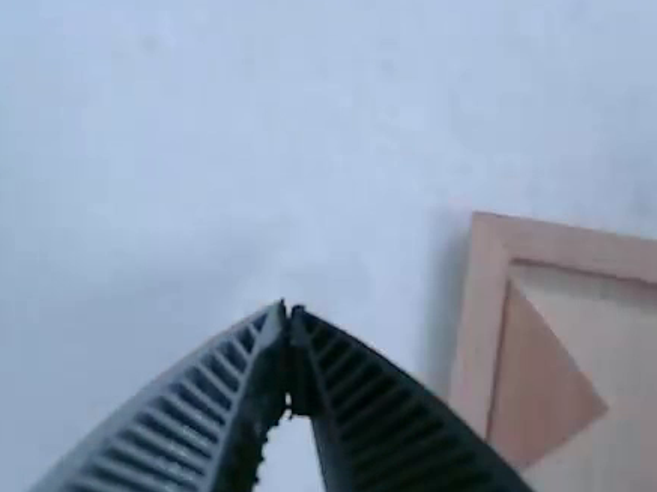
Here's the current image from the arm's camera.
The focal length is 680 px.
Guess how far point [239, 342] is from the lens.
11.9 cm.
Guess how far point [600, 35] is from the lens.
17.2 cm.
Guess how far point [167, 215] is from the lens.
18.8 cm.
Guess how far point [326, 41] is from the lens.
18.6 cm.
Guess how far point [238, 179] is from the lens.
18.6 cm.
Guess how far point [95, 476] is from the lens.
9.0 cm.
